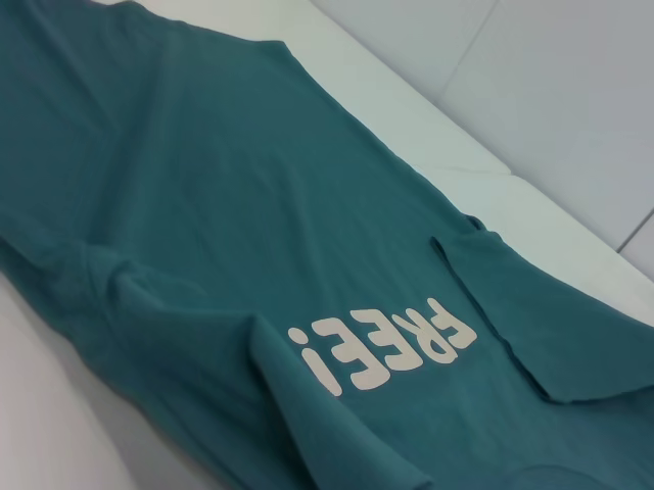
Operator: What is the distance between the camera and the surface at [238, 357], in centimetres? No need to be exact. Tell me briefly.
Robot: Around 27 cm.
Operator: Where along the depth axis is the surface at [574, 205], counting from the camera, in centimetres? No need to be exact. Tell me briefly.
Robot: Close to 90 cm.
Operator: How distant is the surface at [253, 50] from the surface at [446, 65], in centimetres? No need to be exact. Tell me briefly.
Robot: Somewhere around 39 cm.
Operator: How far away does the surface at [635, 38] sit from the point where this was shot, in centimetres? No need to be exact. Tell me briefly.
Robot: Close to 84 cm.
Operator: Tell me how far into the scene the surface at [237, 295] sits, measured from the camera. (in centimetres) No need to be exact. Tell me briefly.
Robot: That's 37 cm.
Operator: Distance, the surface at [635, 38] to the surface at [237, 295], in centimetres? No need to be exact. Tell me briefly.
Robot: The distance is about 73 cm.
